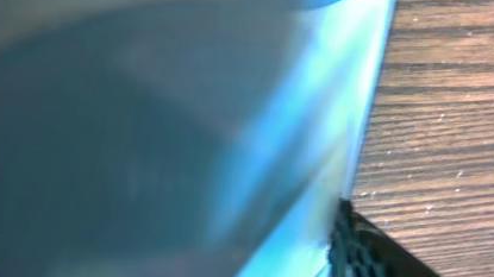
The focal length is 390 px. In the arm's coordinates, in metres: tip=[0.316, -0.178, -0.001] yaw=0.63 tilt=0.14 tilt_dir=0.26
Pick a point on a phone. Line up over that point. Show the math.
Phone: at (119, 26)
Spot straight below the gripper: (227, 217)
Gap right in the picture ~ -0.020 m
Gap up in the picture ~ 0.051 m
Picture right, in the arm's axes = (cos(yaw), sin(yaw)) = (cos(0.63), sin(0.63)) = (0.808, 0.589)
Picture up, in the arm's axes = (-sin(yaw), cos(yaw)) = (-0.589, 0.808)
Move = gap right * picture right + gap up * picture up = -0.020 * (0.808, 0.589) + 0.051 * (-0.589, 0.808) = (-0.046, 0.029) m
Goal = tip + move = (0.316, -0.178) + (-0.046, 0.029) = (0.270, -0.149) m
Distance to move = sqrt((-0.046)**2 + 0.029**2) = 0.054 m
Lined up to begin with (within 0.02 m)? 0.054 >= 0.02, so no
